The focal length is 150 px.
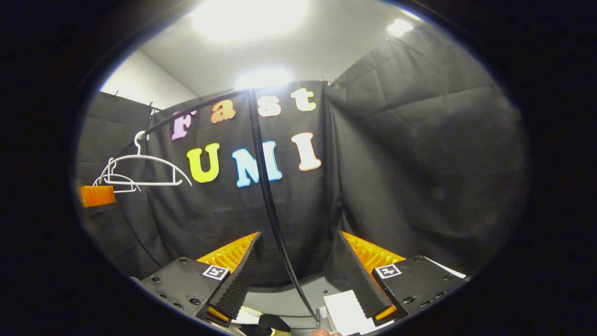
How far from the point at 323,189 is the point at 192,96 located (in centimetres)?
352.0

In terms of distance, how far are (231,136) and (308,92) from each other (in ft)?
2.63

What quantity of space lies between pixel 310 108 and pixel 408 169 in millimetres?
955

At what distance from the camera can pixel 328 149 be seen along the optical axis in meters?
1.12

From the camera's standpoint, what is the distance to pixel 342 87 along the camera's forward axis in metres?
1.02

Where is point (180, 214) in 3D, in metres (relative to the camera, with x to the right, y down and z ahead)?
(-0.934, 0.387, 0.849)

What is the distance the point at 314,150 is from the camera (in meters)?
1.10

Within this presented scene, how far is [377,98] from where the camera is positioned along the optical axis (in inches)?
26.89

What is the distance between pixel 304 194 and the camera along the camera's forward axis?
105.1 centimetres

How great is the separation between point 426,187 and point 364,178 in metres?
0.40

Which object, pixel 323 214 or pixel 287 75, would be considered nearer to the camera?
pixel 323 214

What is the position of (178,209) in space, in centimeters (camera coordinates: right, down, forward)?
(-95.1, 33.7, 84.9)

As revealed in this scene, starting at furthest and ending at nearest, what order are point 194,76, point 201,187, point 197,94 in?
point 197,94 > point 194,76 > point 201,187

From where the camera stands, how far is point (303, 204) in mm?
1041

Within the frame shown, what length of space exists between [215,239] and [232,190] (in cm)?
47.4

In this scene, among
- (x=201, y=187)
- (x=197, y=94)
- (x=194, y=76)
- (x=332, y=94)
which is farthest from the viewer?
(x=197, y=94)

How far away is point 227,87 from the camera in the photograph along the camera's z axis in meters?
2.50

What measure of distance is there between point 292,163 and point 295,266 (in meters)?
0.92

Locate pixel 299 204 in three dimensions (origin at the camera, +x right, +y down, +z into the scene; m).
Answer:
(-0.004, 0.268, 1.036)

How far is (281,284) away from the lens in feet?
2.92

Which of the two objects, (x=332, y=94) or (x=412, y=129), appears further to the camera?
(x=332, y=94)

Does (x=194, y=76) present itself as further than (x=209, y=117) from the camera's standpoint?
Yes

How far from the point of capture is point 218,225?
0.92m
